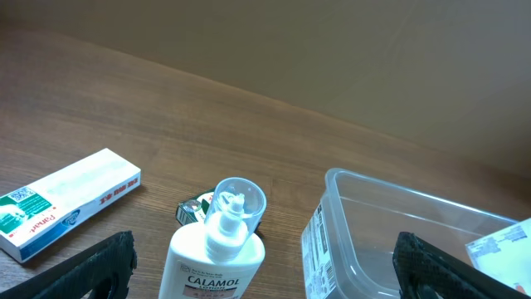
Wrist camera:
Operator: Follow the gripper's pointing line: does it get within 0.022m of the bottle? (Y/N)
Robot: N
